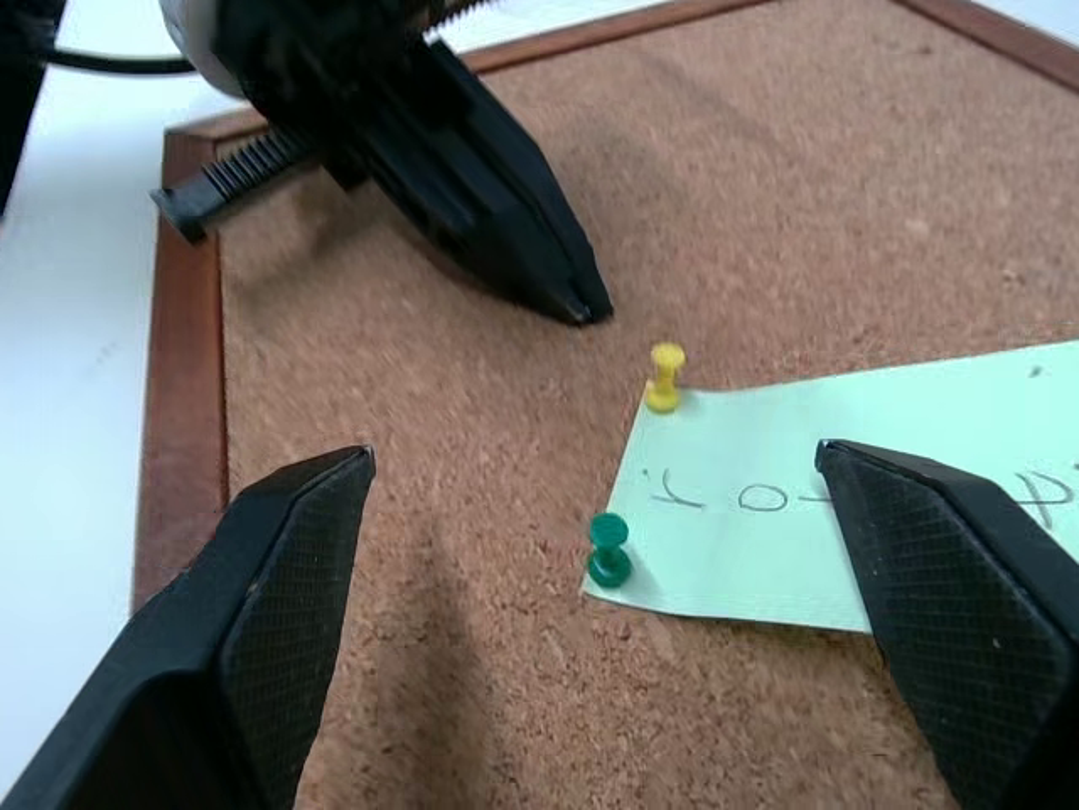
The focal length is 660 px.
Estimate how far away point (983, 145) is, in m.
0.189
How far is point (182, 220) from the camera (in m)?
0.163
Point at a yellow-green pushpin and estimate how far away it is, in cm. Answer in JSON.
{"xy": [609, 564], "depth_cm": 11.7}
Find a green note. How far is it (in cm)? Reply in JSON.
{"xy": [720, 496], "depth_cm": 12.6}
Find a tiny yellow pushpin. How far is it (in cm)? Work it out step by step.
Position in the image: (661, 395)
Edges: (659, 413), (670, 342)
Apparent span = sqrt((670 - 659)^2 + (413 - 342)^2) = 72 px
Real span: about 1.5 cm
Depth = focal length * real span / apparent span = 660 * 1.5 / 72 = 13.8 cm
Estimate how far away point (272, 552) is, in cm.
7.0
